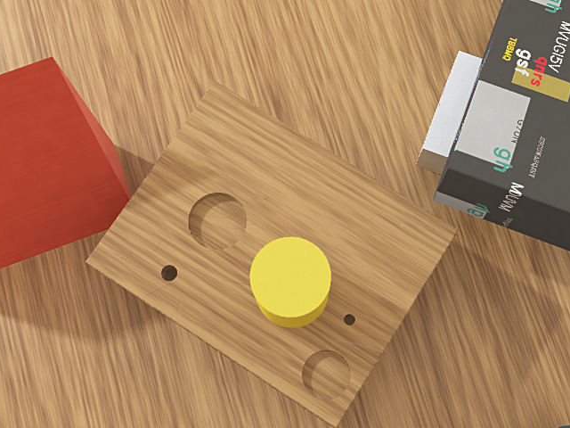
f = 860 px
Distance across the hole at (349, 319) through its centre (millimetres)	5
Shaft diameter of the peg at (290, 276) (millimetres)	32
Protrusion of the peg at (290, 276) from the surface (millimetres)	39
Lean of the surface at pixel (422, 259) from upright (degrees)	90
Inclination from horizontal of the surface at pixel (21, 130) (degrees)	69
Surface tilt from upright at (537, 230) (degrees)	12
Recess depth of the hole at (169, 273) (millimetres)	10
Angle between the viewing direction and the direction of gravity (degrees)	14
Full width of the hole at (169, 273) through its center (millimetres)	7
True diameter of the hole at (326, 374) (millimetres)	21
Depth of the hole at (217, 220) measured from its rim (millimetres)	5
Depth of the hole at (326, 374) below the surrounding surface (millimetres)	4
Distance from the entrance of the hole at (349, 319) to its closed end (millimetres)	6
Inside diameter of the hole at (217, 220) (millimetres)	26
